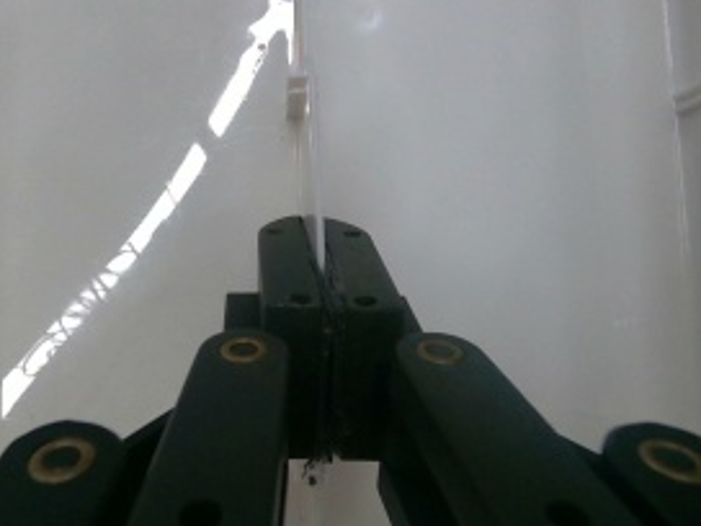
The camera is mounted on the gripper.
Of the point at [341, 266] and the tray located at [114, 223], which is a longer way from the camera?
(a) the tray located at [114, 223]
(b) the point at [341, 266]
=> (a) the tray located at [114, 223]
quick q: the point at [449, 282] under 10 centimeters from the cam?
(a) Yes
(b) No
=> (b) No
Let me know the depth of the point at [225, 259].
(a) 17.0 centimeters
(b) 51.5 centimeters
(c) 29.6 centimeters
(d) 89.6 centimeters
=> (a) 17.0 centimeters
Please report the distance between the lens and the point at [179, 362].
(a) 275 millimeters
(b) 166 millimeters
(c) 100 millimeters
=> (b) 166 millimeters
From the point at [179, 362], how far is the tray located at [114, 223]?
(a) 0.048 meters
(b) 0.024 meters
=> (a) 0.048 meters
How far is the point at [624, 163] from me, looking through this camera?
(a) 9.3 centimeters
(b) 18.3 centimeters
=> (b) 18.3 centimeters
